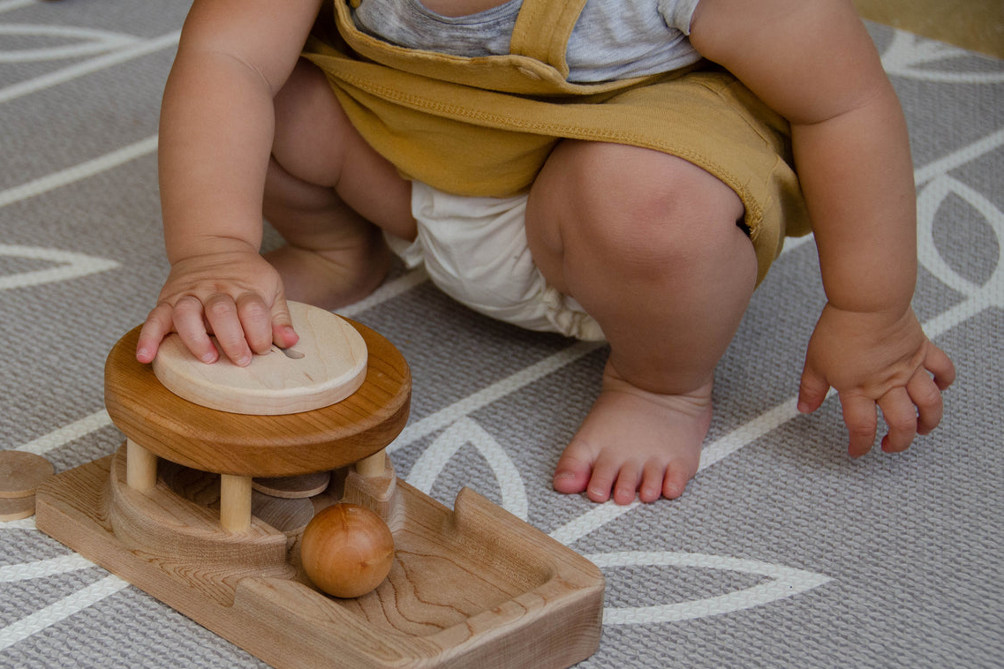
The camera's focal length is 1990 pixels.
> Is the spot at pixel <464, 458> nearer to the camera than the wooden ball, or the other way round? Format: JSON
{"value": "wooden ball"}
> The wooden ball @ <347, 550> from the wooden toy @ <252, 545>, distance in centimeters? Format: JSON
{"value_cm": 4.4}
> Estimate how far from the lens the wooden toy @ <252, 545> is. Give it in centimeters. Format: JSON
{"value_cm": 80.4}
